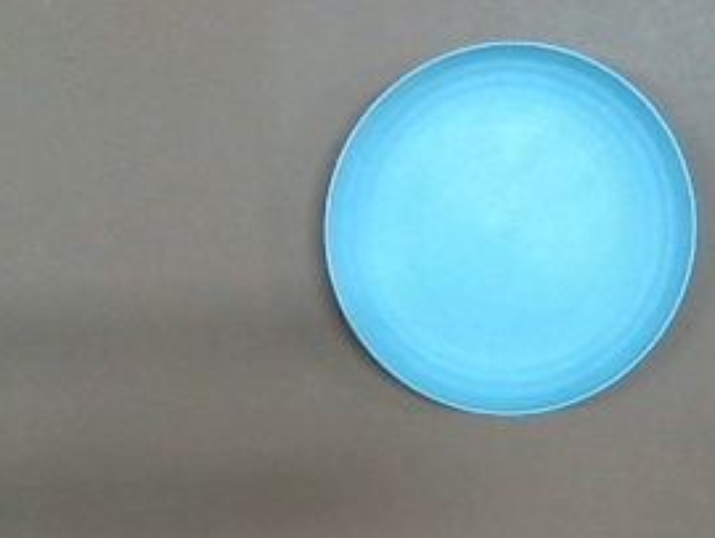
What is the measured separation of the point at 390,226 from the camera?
57.1 centimetres

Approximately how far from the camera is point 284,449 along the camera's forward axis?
1.942ft

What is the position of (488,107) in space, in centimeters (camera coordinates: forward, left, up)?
(56.1, -7.2, 8.6)

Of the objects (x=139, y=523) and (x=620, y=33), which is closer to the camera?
(x=620, y=33)

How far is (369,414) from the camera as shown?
0.59 meters

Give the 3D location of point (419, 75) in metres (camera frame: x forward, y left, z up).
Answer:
(0.555, -0.034, 0.101)

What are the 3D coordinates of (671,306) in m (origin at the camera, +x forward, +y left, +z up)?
(0.555, -0.174, -0.020)

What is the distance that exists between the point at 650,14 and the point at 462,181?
134mm

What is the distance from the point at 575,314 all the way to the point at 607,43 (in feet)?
0.48

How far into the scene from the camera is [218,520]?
0.60 m

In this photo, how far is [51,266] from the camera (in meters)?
0.59

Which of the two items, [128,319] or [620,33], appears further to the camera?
[128,319]

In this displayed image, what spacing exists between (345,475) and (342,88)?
21.8 centimetres

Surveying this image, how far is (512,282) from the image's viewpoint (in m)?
0.57

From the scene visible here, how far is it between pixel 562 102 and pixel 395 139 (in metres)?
0.09

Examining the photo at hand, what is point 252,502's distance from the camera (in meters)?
0.60

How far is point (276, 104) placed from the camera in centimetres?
57.5

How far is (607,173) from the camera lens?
1.836 feet

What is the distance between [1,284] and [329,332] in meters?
0.19
